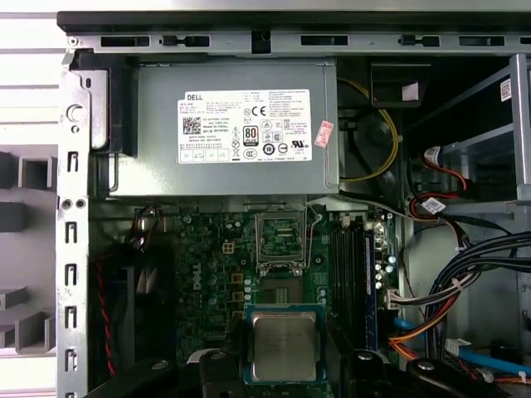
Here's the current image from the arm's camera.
What would the white label at (259, 124) measure tip to tip? -> ~78 millimeters
How much jaw opening does the white label at (259, 124) require? -> ~42 millimeters
